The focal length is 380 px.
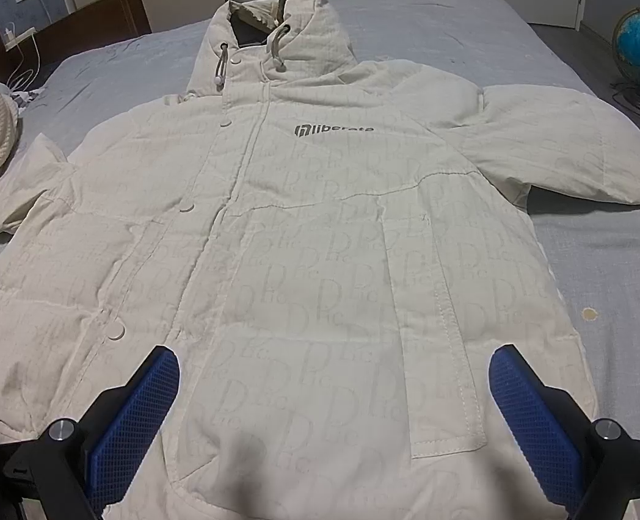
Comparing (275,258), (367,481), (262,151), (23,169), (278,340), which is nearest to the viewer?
(367,481)

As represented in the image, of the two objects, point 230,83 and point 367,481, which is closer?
point 367,481

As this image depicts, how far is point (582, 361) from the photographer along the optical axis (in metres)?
0.17

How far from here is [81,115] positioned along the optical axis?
0.66m

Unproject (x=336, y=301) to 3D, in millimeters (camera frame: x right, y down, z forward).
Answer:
(10, 25, 228)

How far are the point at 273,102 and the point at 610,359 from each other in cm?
41.2

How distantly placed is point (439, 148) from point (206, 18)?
63.11 inches

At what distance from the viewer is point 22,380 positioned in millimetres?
209

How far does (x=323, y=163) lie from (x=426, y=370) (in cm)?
19.7

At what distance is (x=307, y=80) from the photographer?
1.401 ft

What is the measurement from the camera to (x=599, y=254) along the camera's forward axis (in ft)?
0.84

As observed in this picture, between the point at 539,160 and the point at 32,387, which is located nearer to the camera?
the point at 32,387

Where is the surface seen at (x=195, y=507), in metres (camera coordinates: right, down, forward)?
(-0.060, 0.116, 0.144)

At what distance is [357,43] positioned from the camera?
59.8 centimetres

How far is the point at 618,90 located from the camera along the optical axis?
105.7 cm

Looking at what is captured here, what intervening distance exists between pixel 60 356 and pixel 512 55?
2.371ft

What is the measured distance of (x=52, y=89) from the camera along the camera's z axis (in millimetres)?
907

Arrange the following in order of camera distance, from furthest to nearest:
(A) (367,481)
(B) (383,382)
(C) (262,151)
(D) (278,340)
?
(C) (262,151) → (D) (278,340) → (B) (383,382) → (A) (367,481)

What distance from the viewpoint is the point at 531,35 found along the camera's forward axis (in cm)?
58.1

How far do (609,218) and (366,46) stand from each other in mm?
490

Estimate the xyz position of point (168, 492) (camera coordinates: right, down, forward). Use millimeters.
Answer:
(-75, 114, 150)

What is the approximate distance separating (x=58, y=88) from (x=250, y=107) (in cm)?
95.4

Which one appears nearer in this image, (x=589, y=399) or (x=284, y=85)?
(x=589, y=399)
